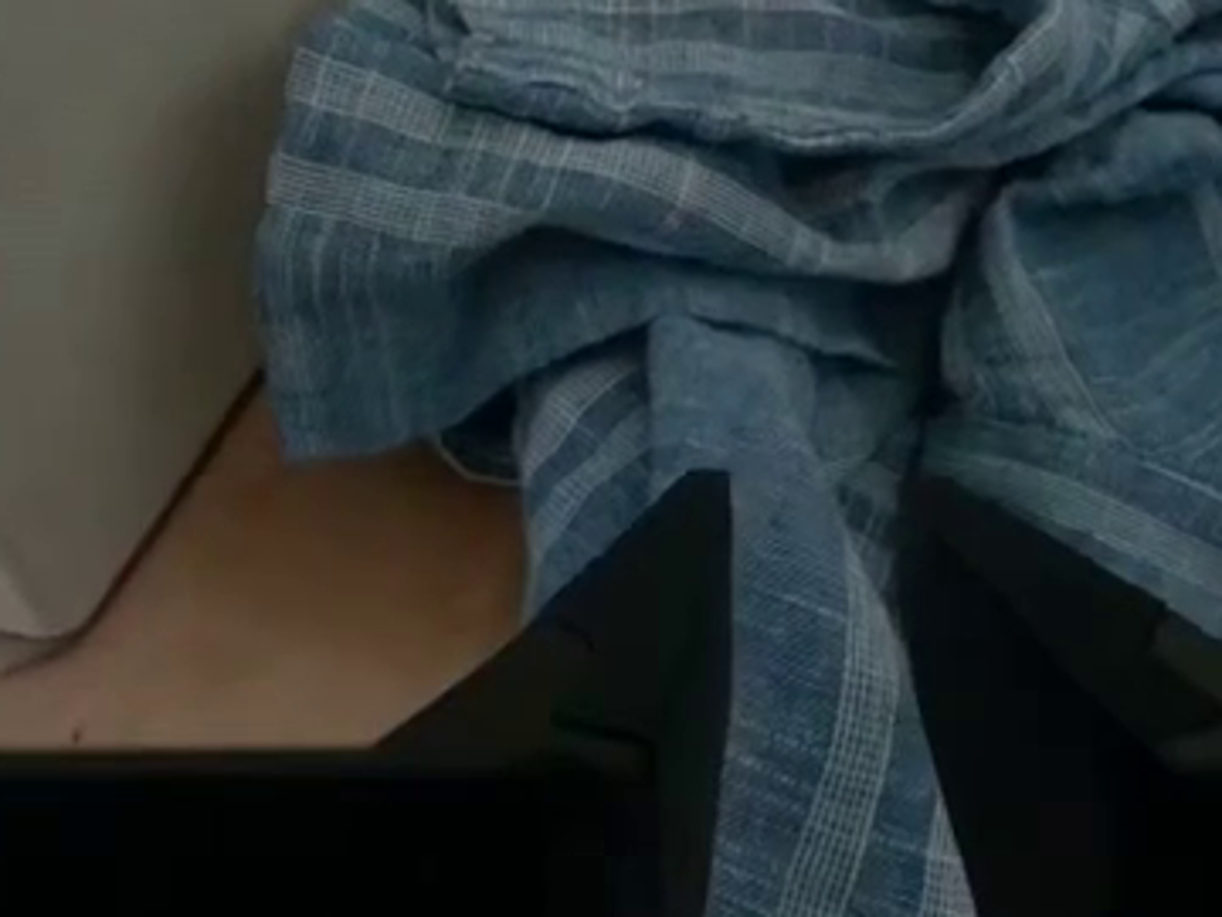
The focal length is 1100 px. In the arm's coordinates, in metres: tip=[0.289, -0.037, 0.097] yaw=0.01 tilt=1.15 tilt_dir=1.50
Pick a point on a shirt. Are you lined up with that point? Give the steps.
Shirt: at (816, 565)
Where the gripper would land, going straight down: (769, 667)
Gap right in the image ≈ 0.005 m
Gap up in the image ≈ 0.011 m
Image right, in the arm's axes = (cos(yaw), sin(yaw)) = (cos(0.01), sin(0.01)) = (1.000, 0.010)
Image up, in the arm's axes = (-sin(yaw), cos(yaw)) = (-0.010, 1.000)
Move = gap right × image right + gap up × image up = 0.005 × (1.000, 0.010) + 0.011 × (-0.010, 1.000) = (0.005, 0.011) m
New position = tip + move = (0.289, -0.037) + (0.005, 0.011) = (0.294, -0.026) m
Distance to move = √(0.005² + 0.011²) = 0.012 m
Lined up (within 0.02 m)? 0.012 < 0.02, so yes
